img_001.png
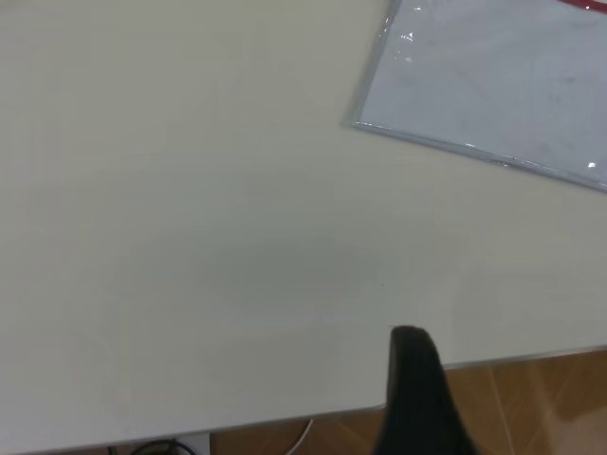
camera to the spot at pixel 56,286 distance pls 488mm
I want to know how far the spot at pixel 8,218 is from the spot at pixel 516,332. 445mm
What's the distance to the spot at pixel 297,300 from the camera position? 487mm
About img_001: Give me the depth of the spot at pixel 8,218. 514mm
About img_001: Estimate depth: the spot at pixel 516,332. 479mm
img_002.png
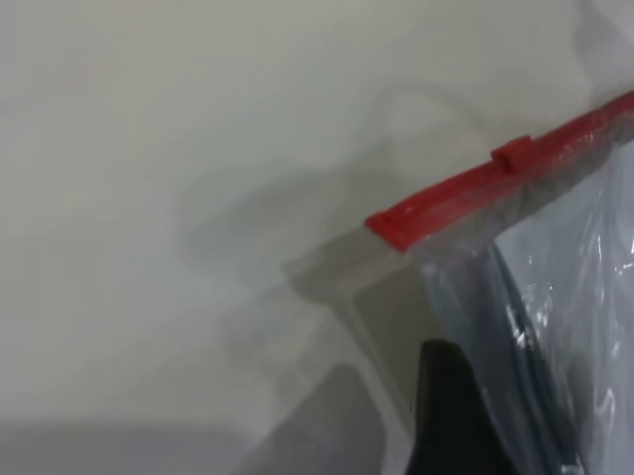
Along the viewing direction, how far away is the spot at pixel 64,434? 121mm
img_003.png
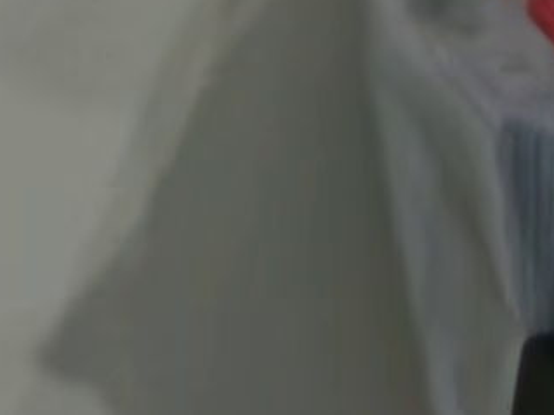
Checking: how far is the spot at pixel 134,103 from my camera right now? 246mm
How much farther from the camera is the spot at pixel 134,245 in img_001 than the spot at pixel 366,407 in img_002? 353mm
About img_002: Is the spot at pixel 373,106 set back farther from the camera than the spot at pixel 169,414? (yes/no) Yes
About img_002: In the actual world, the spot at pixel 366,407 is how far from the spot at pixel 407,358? 19mm
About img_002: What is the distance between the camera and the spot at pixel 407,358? 162mm
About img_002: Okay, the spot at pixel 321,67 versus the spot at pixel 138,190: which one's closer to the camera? The spot at pixel 138,190
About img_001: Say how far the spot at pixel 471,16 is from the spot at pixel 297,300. 367mm
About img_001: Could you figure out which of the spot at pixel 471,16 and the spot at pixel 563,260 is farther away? The spot at pixel 471,16
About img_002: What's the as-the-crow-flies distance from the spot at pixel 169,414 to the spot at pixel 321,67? 110mm
